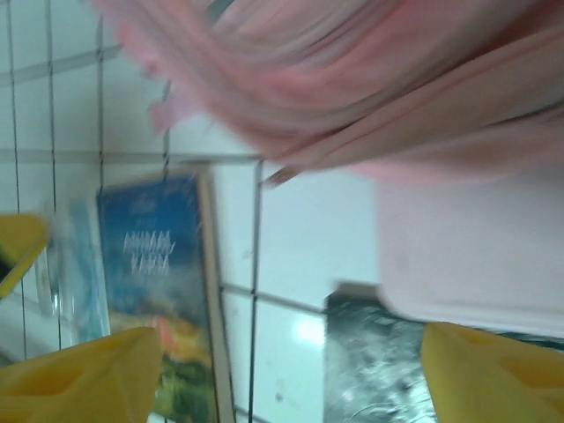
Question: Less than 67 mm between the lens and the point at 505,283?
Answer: Nope

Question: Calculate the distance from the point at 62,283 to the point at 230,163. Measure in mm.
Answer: Approx. 292 mm

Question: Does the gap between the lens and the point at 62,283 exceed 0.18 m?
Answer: Yep

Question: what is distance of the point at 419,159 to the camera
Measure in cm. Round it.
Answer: Approx. 16 cm

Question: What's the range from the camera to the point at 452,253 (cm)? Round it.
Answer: Approx. 16 cm

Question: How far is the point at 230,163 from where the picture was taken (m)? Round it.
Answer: Approx. 0.26 m

